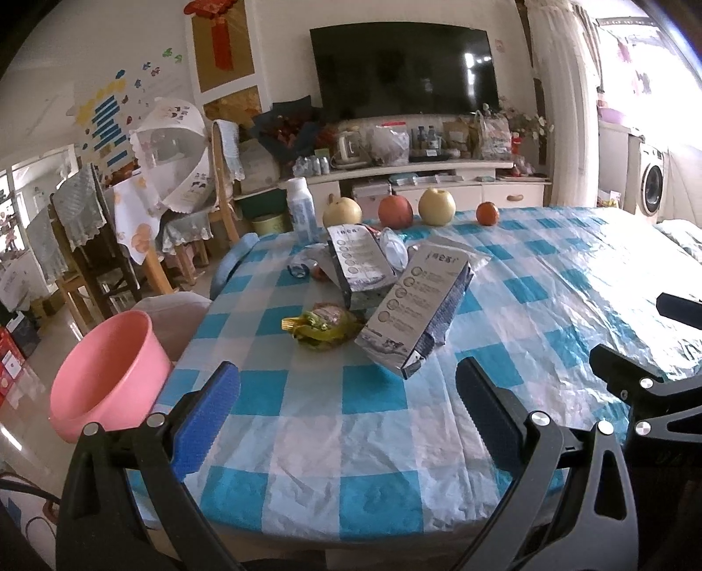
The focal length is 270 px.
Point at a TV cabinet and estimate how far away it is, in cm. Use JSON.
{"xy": [417, 175], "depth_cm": 146.5}
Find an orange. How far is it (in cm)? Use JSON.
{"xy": [487, 213], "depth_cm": 49.1}
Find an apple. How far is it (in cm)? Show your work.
Pixel: (395, 211)
Opposite edges: (378, 212), (413, 212)
Apparent size = 413 - 378 = 35 px
Real size ~ 7.1 cm
Distance from the camera = focal length * real size / apparent size = 270 * 7.1 / 35 = 54.8 cm
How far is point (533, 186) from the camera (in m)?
1.405
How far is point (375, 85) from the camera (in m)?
1.325
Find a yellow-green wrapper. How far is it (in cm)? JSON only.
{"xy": [320, 325], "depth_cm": 25.7}
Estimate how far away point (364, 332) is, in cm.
24.3
